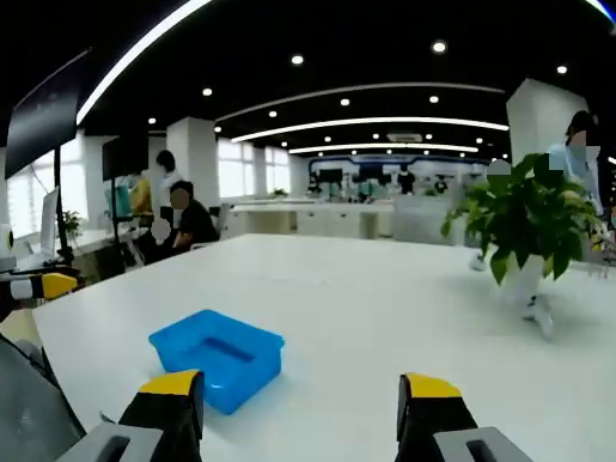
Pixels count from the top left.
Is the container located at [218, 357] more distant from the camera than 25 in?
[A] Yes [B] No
B
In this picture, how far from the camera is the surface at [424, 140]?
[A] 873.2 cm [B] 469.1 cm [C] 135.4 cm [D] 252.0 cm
B
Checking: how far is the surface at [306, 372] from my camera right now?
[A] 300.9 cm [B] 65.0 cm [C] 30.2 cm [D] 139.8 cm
C
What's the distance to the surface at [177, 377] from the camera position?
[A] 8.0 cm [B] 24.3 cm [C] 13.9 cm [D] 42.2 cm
A
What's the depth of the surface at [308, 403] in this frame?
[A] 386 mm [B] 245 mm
B
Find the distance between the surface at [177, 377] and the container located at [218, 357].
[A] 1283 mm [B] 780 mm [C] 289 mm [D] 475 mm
C
